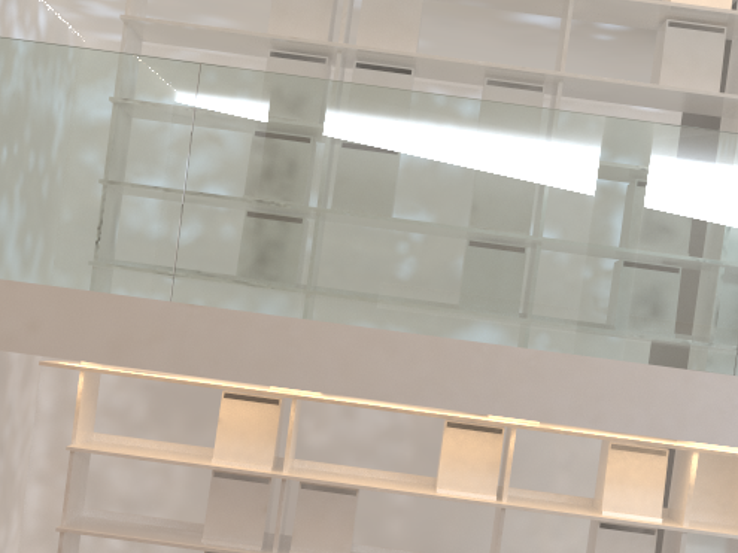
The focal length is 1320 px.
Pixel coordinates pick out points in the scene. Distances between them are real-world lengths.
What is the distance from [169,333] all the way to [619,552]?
88.0 inches

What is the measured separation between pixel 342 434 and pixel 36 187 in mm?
5412

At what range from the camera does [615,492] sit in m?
5.32

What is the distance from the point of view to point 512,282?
4.23 meters

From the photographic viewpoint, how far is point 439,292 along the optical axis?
4.23 m

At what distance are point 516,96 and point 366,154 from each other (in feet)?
4.50

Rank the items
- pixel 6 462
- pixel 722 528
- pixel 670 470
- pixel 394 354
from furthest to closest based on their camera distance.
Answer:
pixel 6 462
pixel 670 470
pixel 722 528
pixel 394 354

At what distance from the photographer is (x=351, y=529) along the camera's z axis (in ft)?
17.6

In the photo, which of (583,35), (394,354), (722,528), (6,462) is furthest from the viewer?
(6,462)

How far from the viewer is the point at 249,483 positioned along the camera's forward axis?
17.7ft

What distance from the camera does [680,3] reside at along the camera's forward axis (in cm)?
530

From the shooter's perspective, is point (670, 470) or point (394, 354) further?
point (670, 470)

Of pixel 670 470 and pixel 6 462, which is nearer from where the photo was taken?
pixel 670 470

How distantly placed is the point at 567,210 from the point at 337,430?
5.44 meters

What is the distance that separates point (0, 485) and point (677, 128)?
19.9 feet

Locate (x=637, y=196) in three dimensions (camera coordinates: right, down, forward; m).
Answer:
(0.86, -0.25, 4.23)

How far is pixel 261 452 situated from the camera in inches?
212

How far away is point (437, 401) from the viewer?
13.5ft

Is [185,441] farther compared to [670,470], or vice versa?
[185,441]

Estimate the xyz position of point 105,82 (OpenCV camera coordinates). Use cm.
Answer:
(-84, -61, 430)

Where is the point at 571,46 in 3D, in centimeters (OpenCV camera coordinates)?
(120, -135, 793)

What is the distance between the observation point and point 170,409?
949cm

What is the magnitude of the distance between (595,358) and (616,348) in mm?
141
